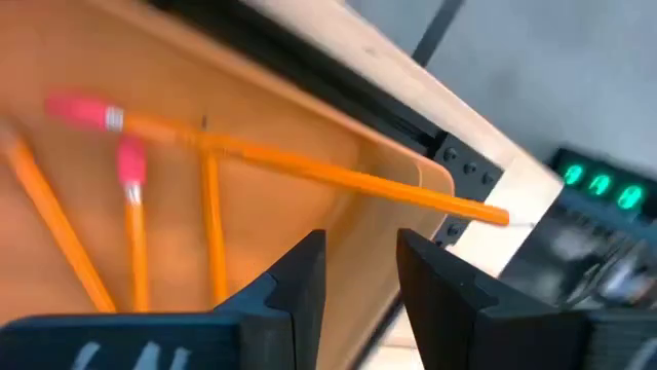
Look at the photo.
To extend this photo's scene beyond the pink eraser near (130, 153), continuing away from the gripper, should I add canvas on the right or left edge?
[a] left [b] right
a
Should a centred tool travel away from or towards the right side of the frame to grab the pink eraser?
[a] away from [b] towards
a
